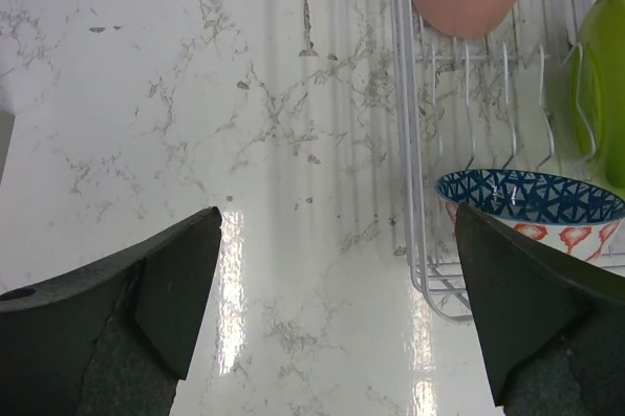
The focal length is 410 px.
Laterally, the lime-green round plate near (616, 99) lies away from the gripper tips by 16.7 centimetres to the right.
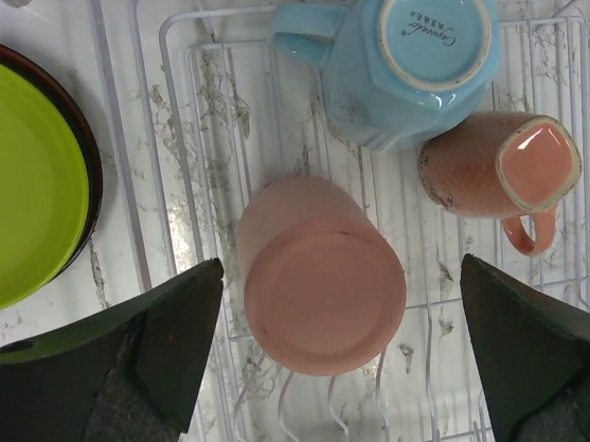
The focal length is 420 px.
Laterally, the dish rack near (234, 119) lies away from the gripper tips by 7.2 centimetres to the left.
